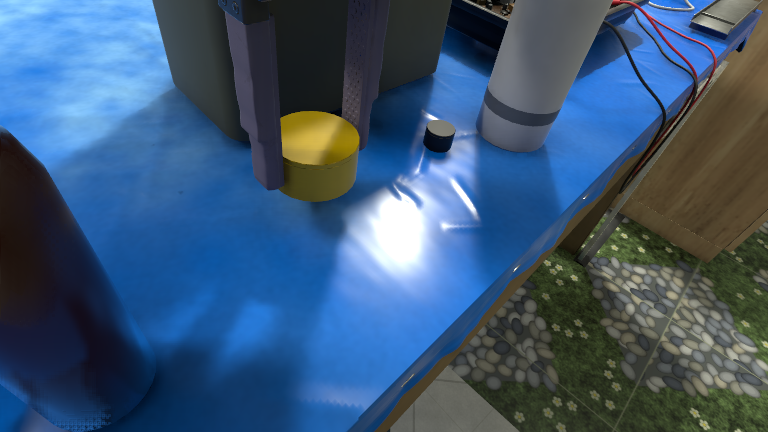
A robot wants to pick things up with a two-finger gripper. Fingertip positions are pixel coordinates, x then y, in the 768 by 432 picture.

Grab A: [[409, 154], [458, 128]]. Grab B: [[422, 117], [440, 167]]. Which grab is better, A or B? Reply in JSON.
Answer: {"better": "B", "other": "blocked"}

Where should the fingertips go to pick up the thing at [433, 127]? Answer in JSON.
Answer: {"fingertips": [[424, 119], [447, 165]]}

